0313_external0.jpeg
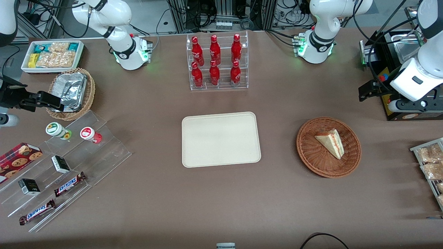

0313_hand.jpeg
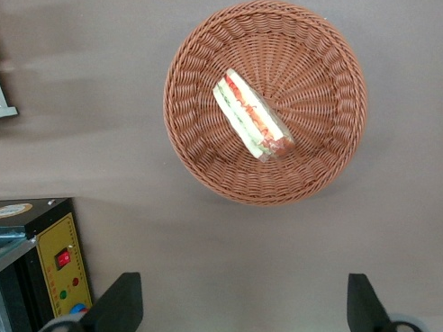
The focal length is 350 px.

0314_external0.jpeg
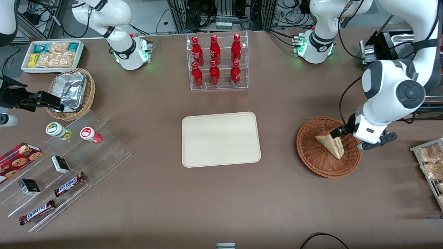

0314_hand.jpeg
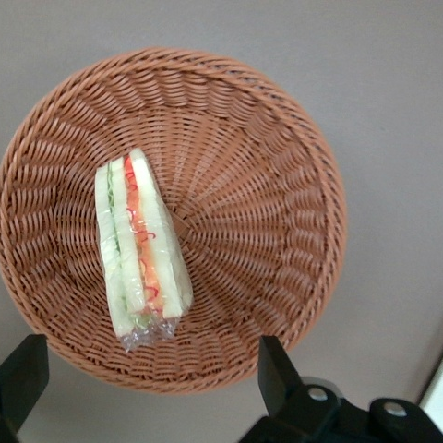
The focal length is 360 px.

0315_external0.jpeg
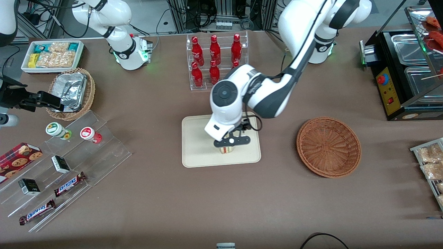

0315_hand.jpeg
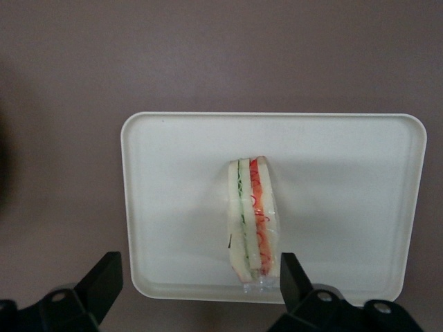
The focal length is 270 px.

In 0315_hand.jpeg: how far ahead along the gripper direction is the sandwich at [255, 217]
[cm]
13.4 centimeters.

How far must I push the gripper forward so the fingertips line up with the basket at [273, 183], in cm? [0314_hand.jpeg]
17.5 centimeters.

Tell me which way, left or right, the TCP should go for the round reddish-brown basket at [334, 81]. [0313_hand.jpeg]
Right.

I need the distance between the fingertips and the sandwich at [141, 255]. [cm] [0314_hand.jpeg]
9.4 centimeters.

